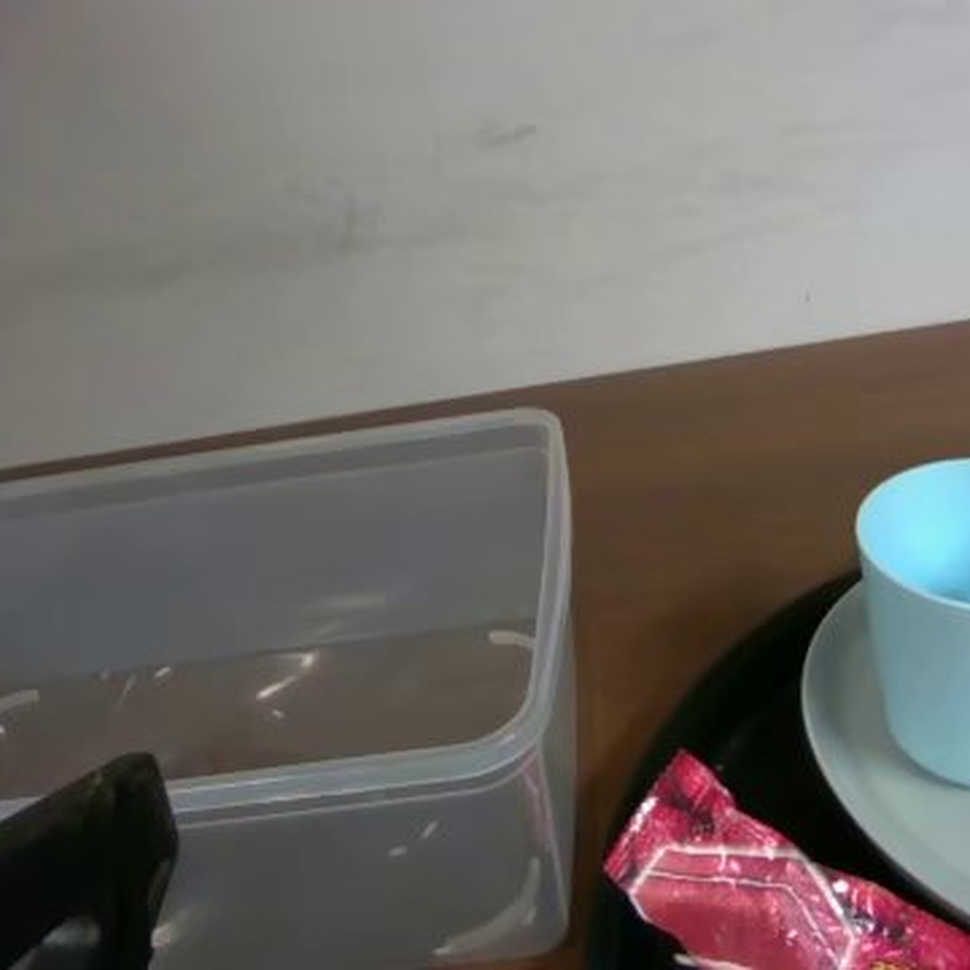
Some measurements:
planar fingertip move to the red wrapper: Right 3 cm, down 14 cm
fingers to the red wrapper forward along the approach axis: 10 cm
